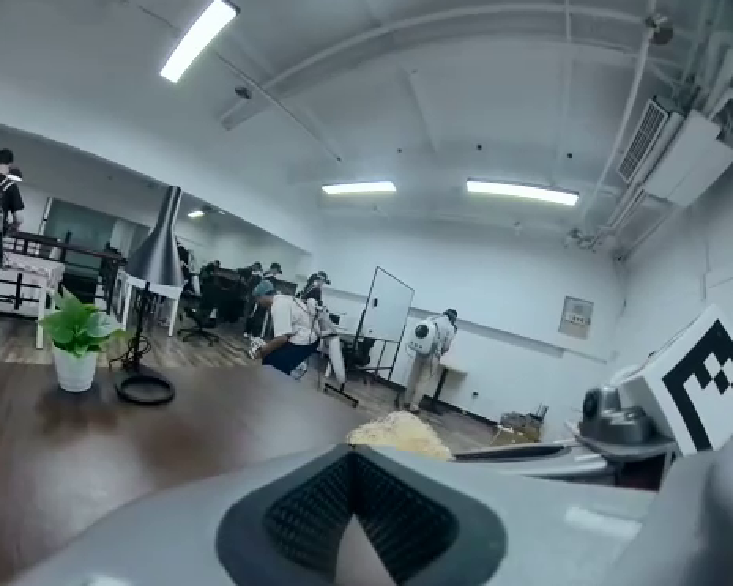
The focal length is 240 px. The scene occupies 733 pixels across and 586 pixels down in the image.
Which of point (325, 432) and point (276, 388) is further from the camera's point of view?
point (276, 388)

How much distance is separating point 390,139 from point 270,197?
88.84 inches

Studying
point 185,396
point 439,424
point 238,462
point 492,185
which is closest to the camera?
point 238,462

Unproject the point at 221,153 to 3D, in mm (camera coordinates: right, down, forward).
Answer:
(-2137, -2204, 3068)

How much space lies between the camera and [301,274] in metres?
5.026

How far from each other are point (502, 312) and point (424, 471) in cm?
387.4

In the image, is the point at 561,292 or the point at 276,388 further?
the point at 561,292

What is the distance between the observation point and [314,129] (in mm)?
3037

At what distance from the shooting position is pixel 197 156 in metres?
2.789

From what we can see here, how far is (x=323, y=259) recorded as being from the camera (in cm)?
482.7

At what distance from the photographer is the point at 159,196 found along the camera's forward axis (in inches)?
127.90

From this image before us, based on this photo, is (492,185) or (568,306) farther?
(568,306)

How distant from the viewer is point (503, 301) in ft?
11.126

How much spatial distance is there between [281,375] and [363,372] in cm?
310.9

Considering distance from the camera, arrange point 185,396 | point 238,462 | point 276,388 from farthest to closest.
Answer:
1. point 276,388
2. point 185,396
3. point 238,462

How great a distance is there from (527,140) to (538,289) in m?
2.048

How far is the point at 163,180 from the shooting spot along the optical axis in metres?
2.474

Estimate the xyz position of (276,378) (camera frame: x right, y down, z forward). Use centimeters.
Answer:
(-32.2, 30.5, 77.9)

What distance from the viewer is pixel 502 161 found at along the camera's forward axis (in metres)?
2.606

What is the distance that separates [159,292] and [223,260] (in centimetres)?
176.0

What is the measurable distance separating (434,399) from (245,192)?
4.432 meters

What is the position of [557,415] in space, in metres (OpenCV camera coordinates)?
(2.832, 1.666, 2.703)

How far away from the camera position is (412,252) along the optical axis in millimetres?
4109
